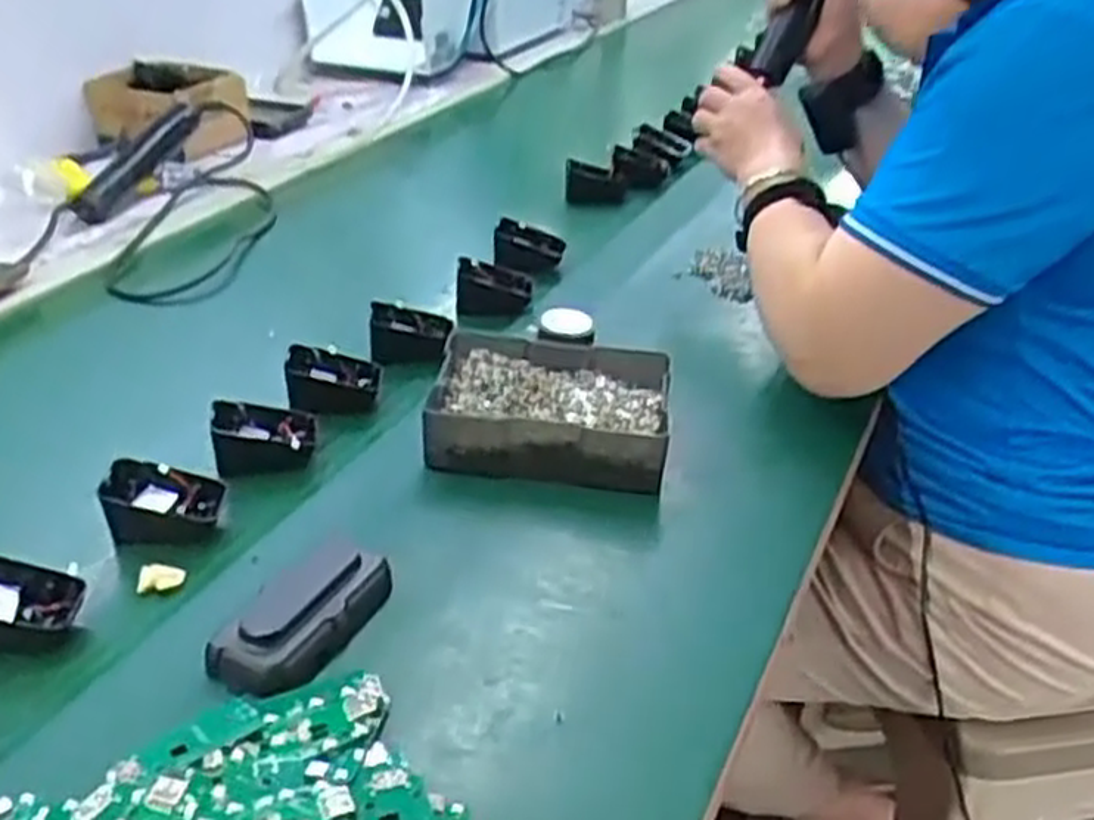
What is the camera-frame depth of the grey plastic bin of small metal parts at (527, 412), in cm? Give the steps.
Edge pixels: (426, 398), (670, 426)
True size across the view ≈ 17.0 cm
Size in pixels = sqrt((670 - 426)^2 + (426 - 398)^2) = 246 px
Focal length ≈ 1050 px
Depth = focal length * true size / size in pixels = 1050 * 17.0 / 246 = 72.6 cm
